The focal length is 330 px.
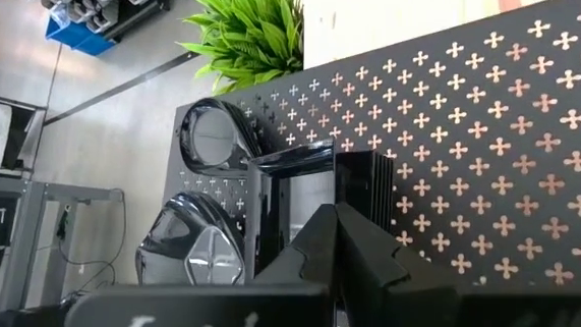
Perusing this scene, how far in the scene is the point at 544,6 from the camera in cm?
13.2

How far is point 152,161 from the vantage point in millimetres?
2309

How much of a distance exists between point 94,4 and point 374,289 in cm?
329.5

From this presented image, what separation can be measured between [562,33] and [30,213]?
8.219 ft

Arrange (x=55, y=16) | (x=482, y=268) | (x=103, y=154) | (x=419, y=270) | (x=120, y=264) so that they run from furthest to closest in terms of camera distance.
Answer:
1. (x=55, y=16)
2. (x=103, y=154)
3. (x=120, y=264)
4. (x=482, y=268)
5. (x=419, y=270)

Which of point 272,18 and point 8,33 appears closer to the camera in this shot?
point 272,18

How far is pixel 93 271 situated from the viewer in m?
2.287

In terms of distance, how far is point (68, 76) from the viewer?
140.22 inches

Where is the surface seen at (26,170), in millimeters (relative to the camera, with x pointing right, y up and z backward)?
(-2655, -72, -3429)

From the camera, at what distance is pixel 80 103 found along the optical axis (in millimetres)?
3305

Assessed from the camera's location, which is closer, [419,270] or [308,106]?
[419,270]

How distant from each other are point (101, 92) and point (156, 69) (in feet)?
2.977

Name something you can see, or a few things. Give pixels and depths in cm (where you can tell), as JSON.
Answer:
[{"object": "box", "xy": [363, 189]}, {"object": "plant", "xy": [249, 23], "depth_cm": 26.5}, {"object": "mini plates", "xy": [208, 248]}]

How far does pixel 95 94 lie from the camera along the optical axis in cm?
316.7

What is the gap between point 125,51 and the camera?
9.782 feet

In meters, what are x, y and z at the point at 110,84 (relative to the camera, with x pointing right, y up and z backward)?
(-1.612, 0.712, -3.021)

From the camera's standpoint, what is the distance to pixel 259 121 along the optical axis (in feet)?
0.727

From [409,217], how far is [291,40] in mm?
182
